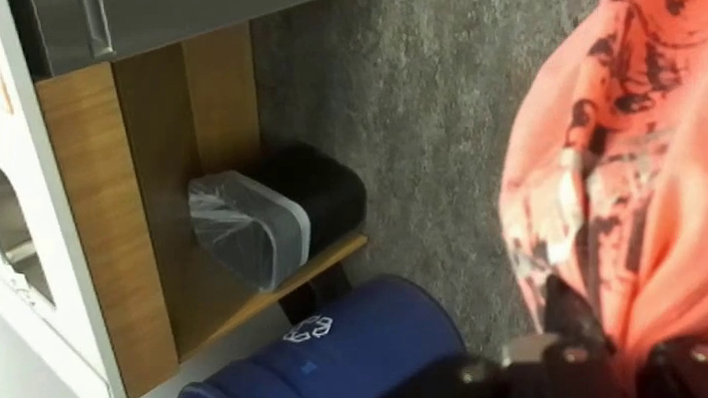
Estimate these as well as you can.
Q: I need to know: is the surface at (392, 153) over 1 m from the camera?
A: Yep
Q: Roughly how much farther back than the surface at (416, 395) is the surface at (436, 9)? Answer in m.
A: Approximately 1.68 m
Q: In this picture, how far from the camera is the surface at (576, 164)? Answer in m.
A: Approximately 0.15 m
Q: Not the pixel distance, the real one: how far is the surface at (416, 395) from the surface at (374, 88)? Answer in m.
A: Approximately 2.02 m
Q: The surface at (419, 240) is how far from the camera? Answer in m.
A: Approximately 2.27 m
